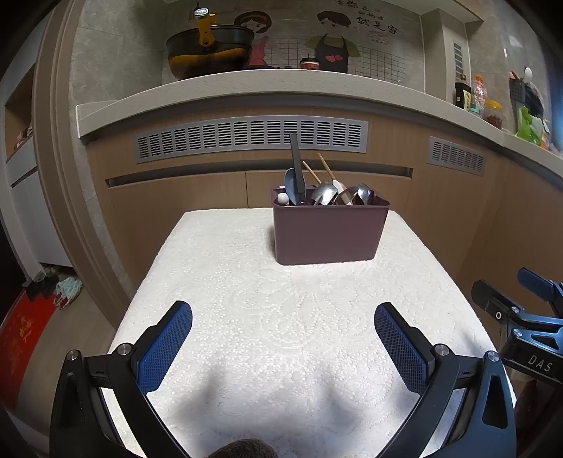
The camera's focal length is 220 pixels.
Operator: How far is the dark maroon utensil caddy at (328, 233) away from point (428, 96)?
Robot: 0.449 metres.
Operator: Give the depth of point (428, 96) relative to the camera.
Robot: 0.354 metres.
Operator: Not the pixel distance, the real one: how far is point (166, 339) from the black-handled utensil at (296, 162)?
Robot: 0.318 metres.
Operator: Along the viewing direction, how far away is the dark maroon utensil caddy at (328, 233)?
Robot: 0.325 metres.
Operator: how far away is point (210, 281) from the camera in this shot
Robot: 0.318 metres.
